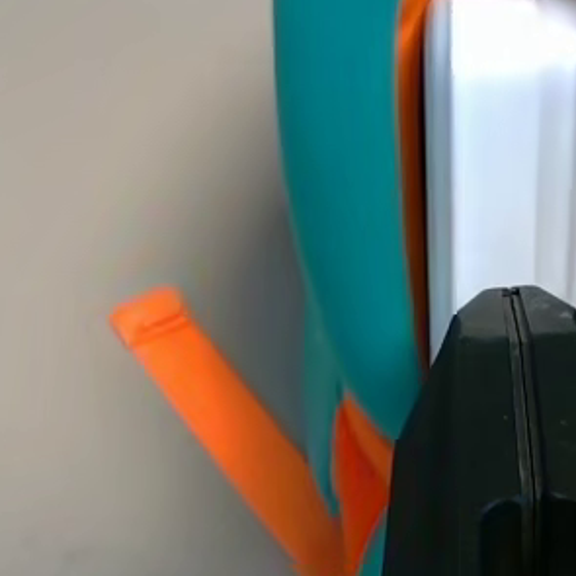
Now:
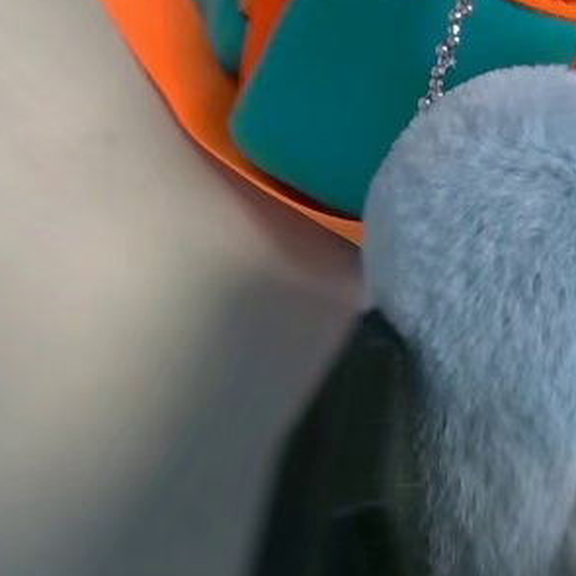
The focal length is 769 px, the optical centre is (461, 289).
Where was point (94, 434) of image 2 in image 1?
out of view
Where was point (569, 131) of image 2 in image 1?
out of view
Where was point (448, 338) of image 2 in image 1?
out of view
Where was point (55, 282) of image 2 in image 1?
out of view
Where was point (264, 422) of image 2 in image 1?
out of view
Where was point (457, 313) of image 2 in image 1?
out of view
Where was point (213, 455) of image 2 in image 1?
out of view
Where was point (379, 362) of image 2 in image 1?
on the gripper
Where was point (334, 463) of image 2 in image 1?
on the gripper
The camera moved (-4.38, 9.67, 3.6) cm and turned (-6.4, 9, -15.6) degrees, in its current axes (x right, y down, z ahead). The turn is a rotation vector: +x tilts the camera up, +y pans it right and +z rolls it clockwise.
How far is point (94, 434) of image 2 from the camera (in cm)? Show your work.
Same point in image 1: out of view, so can't triangulate
Depth by eye ≈ 16.1 cm
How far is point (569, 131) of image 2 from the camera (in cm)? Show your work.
Same point in image 1: out of view, so can't triangulate
Depth by eye ≈ 10.0 cm
